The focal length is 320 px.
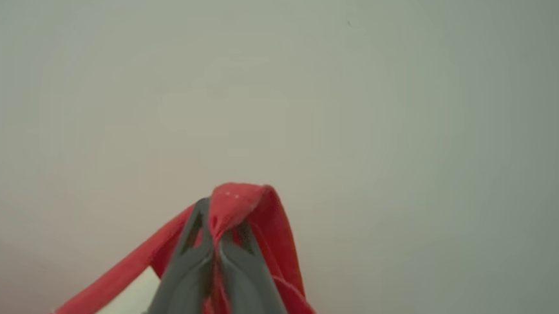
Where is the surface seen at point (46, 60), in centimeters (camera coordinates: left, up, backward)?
(17.8, 7.6, -22.6)

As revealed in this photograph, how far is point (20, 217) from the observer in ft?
0.754

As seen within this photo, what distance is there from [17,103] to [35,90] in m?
0.020

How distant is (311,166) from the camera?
218 mm

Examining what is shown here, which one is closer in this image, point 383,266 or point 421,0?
point 421,0

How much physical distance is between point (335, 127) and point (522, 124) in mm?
109

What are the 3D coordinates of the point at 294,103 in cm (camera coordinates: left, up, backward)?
(-0.9, 3.4, -21.3)

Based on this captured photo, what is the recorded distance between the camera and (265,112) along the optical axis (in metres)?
0.215

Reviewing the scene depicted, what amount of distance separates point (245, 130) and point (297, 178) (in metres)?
0.048

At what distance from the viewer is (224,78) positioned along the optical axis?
21.2 cm

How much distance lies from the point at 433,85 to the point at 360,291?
144mm

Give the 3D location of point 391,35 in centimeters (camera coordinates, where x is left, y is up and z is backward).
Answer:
(-6.4, 7.0, -20.7)

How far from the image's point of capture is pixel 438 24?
0.205 meters

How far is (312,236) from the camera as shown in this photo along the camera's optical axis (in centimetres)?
22.4

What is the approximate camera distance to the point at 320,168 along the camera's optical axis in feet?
0.717

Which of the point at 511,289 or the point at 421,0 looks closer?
the point at 421,0

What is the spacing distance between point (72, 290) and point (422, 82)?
1.010ft

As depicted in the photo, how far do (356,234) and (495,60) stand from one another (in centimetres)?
13.1

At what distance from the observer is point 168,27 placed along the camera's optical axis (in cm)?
20.9

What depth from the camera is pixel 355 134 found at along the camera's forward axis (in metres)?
0.215
